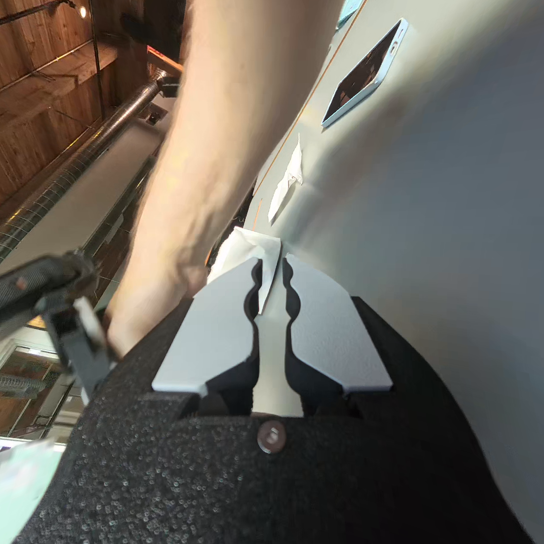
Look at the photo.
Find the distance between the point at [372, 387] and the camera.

0.06 m

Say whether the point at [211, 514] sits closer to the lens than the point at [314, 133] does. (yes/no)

yes

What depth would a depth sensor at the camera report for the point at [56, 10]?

3.01 m

